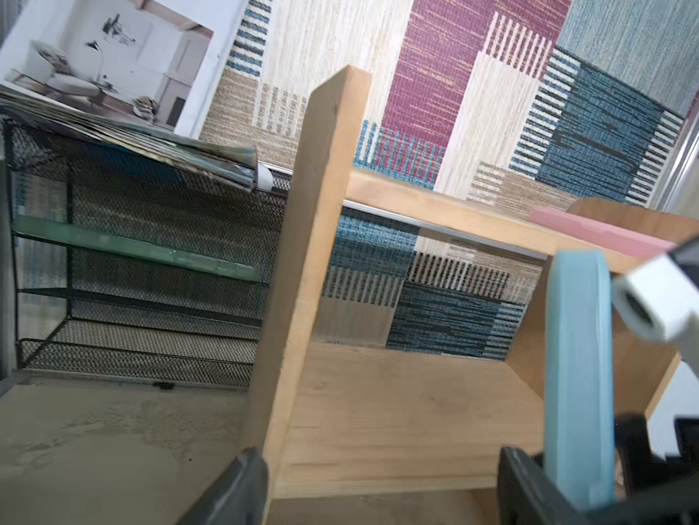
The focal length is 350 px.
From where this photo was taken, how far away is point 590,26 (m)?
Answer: 0.597 metres from the camera.
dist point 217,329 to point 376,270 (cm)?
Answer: They're about 30.3 centimetres apart.
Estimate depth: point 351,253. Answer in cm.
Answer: Point 351,253 sits about 65.9 centimetres away.
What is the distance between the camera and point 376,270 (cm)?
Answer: Looks like 67.9 centimetres.
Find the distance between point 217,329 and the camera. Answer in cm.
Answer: The depth is 64.5 centimetres.
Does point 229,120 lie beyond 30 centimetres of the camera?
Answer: yes
